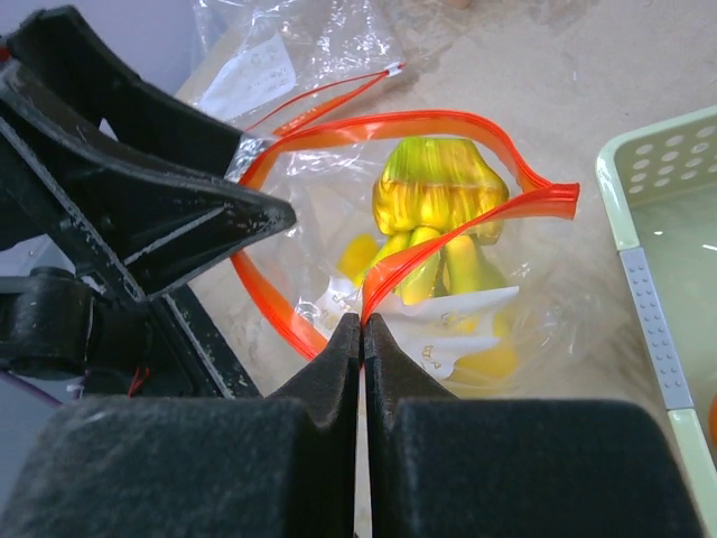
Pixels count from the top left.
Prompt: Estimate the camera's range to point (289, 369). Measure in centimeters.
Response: About 39.2 centimeters from the camera.

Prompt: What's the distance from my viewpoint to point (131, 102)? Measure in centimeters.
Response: Close to 22.2 centimeters.

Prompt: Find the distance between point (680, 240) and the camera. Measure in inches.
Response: 11.2 inches.

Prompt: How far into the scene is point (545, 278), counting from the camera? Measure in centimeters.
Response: That's 31.8 centimeters.

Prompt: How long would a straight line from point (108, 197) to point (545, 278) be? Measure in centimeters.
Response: About 27.5 centimeters apart.

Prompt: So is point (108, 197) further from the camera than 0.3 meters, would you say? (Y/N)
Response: N

